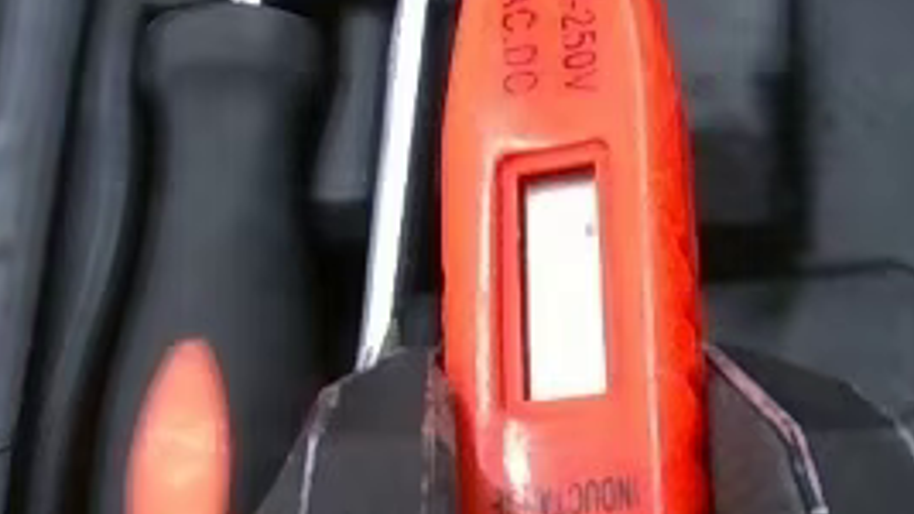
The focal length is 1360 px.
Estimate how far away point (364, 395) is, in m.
0.090
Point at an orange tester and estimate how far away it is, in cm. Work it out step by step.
Location: (559, 149)
Edges: (441, 325), (701, 315)
Size in the image = sqrt((701 - 441)^2 + (325 - 315)^2) = 260 px
Physical size: about 1.8 cm
Depth = focal length * physical size / size in the image = 1360 * 1.8 / 260 = 9.4 cm
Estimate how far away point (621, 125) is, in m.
0.095
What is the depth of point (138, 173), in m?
0.167
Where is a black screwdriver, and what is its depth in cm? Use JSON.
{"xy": [193, 320], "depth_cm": 15.9}
